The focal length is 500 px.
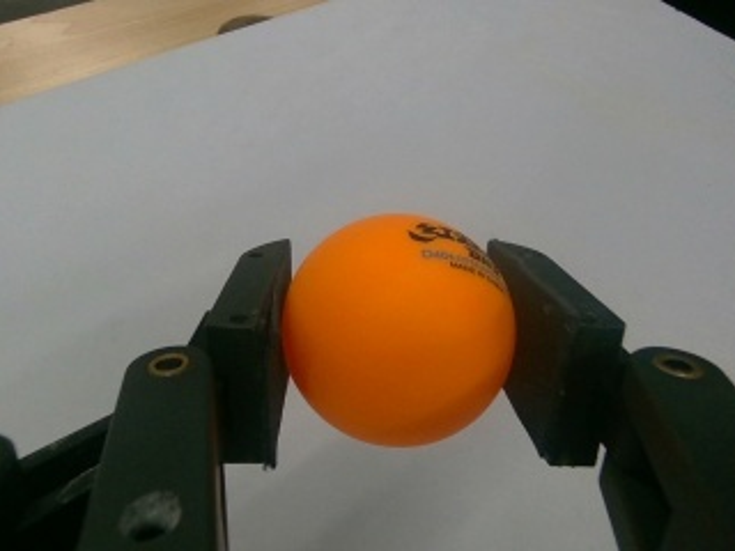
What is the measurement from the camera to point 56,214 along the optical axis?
0.186 meters

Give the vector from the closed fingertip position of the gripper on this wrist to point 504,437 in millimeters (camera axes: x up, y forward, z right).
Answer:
(-50, 52, 41)

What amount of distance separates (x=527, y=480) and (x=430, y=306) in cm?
10.4

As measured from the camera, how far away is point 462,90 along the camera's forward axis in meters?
0.266

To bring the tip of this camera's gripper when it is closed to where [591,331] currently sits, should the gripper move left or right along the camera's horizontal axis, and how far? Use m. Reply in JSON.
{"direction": "right", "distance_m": 0.030}

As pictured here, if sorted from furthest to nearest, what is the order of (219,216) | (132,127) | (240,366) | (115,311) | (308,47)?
(308,47) > (132,127) > (219,216) > (115,311) > (240,366)

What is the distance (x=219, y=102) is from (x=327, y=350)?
0.190m

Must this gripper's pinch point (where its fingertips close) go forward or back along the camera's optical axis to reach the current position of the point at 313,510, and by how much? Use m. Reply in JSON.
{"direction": "forward", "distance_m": 0.031}

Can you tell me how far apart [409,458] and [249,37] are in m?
0.229

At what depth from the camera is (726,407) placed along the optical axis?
66 mm

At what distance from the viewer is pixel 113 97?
8.88 inches

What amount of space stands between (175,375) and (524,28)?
1.037 feet

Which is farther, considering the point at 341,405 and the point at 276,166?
the point at 276,166

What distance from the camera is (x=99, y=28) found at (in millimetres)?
289

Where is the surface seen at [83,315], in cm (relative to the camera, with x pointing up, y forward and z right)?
(-1.4, 16.5, -9.7)

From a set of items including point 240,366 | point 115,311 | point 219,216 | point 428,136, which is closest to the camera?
point 240,366

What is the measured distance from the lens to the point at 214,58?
0.252 m

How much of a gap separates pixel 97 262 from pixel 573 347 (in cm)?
16.5

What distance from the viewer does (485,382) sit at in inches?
3.35

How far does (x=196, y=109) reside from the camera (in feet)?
0.751

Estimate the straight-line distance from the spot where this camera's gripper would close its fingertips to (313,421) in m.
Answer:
0.067

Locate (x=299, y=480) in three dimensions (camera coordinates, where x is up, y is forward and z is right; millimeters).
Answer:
(-61, 147, -20)

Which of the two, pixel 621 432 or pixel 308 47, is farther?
pixel 308 47

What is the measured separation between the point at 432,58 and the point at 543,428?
24.4 centimetres

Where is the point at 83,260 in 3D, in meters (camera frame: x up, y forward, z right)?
(0.005, 0.176, -0.104)

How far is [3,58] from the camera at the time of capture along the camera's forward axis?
263mm

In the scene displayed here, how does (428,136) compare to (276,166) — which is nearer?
(276,166)
